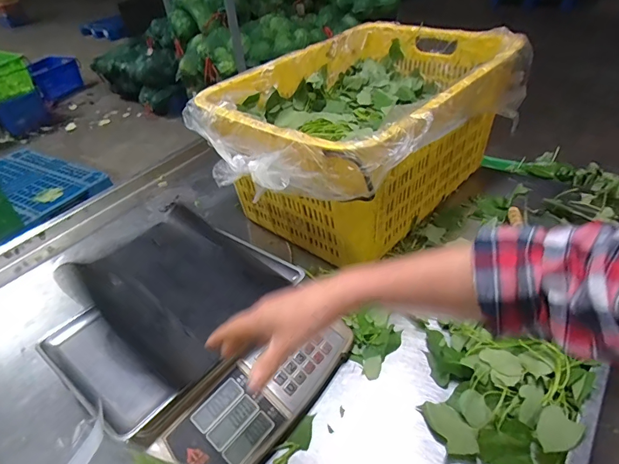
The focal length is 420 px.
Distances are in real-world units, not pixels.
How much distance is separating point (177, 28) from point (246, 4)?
0.438 metres

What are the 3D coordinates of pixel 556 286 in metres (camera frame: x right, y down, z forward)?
(0.189, 0.042, 0.319)

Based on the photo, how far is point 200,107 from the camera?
760mm

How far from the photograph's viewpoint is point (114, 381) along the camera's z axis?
0.562 metres

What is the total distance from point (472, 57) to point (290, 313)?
2.675 ft

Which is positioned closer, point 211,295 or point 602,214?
point 211,295

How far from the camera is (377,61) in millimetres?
1102

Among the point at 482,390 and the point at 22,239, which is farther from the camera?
the point at 22,239

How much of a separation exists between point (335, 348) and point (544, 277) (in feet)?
1.264

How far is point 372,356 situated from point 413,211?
1.031 feet

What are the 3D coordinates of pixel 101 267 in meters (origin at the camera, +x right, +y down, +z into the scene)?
(-0.356, 0.060, 0.713)

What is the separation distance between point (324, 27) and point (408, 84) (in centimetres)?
135.1

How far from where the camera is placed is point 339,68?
1.030 m

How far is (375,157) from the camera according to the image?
57.5 cm

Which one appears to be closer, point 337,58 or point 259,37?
point 337,58

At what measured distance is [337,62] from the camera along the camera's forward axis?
1.017m

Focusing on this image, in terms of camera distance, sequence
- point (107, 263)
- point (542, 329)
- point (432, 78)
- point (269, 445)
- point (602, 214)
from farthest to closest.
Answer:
point (432, 78) > point (602, 214) > point (107, 263) > point (269, 445) > point (542, 329)

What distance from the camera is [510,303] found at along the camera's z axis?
1.094 feet

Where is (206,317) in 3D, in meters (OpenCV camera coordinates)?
(-0.150, 0.125, 0.609)

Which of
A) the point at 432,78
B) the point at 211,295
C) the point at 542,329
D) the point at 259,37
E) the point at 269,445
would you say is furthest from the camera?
the point at 259,37

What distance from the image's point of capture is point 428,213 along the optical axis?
0.889m

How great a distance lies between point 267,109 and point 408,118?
0.398 m

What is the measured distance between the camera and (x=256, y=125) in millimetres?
669
